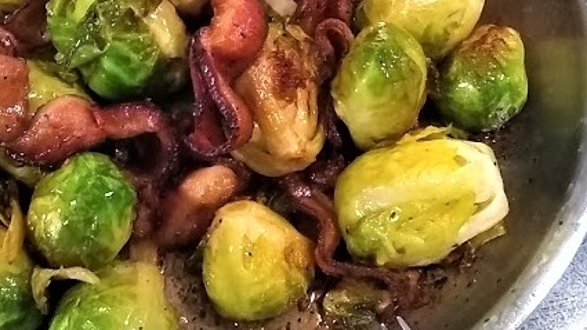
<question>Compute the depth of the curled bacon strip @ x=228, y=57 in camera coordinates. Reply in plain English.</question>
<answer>Close to 43.4 cm.</answer>
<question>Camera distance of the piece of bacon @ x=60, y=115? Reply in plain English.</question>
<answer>It's 43.6 cm away.</answer>
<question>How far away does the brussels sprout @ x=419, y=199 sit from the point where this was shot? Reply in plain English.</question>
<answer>Looks like 41.7 cm.</answer>
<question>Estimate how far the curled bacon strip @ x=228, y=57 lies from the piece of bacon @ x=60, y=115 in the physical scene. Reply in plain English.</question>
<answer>Around 5.3 cm.</answer>
